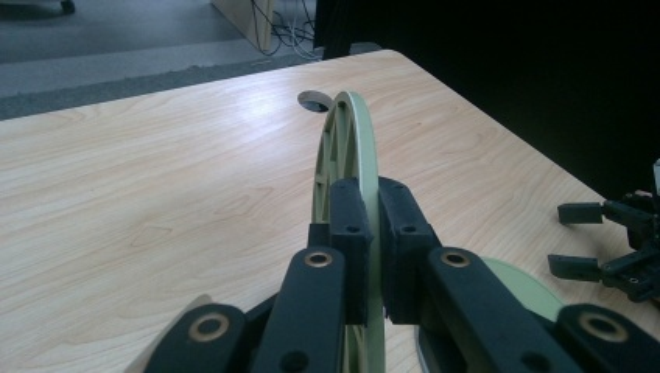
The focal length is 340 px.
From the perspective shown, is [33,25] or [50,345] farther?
[33,25]

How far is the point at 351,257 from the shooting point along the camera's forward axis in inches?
3.10

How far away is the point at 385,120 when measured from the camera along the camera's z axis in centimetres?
45.7

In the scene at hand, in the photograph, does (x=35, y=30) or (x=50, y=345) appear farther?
(x=35, y=30)

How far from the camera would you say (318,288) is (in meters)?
0.064

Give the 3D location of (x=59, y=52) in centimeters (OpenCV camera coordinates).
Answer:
(-103.8, -51.9, 128.7)

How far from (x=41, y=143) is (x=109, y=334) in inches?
7.93

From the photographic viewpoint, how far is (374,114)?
0.461 metres

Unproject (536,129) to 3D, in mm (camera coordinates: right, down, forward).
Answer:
(517, -144, 843)

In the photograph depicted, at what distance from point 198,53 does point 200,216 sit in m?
1.436

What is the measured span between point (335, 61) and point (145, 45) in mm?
1283

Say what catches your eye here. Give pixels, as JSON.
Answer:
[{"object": "plate", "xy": [354, 148]}]

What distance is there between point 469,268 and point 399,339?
8.61 inches

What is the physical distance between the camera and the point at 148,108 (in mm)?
369

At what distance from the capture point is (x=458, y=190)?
39.4 cm

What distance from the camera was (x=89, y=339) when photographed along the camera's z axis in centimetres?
21.6

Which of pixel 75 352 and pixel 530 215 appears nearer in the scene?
pixel 75 352

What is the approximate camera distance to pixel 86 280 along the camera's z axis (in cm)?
23.9
